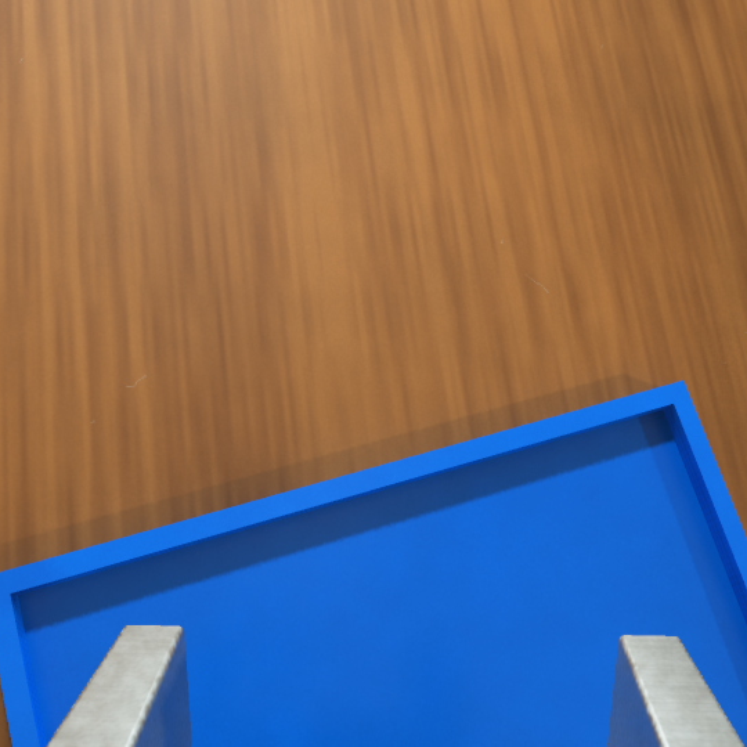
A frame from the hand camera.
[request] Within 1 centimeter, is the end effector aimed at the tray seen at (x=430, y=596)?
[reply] no
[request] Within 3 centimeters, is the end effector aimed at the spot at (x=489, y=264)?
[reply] no
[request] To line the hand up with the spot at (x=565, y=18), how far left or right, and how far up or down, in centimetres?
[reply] 5.2 right and 11.3 up
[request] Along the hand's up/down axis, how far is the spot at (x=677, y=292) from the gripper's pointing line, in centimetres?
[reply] 3.3 up
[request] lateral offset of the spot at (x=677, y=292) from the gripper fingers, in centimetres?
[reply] 8.1 right
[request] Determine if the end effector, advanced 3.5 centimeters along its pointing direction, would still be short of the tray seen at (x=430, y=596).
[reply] yes
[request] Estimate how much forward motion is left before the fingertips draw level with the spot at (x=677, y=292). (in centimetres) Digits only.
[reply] 14.3
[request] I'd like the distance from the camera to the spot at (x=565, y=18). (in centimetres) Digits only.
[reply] 29.0
